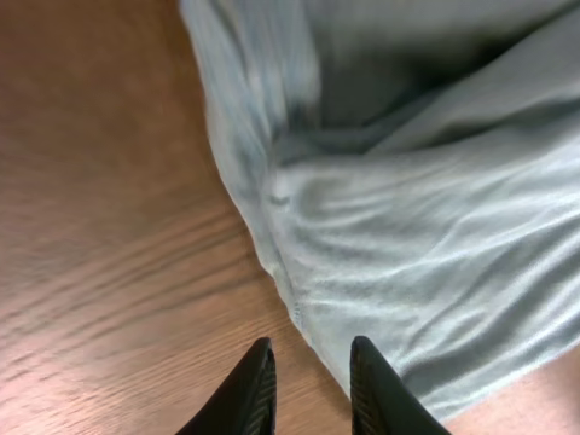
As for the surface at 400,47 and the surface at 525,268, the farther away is the surface at 525,268.
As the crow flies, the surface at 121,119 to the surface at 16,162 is 1.3 inches.
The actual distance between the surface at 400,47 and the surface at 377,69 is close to 0.3 inches.
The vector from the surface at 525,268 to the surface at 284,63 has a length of 4.6 inches.
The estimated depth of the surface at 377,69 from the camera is 4.6 inches.
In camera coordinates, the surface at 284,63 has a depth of 4.3 inches.
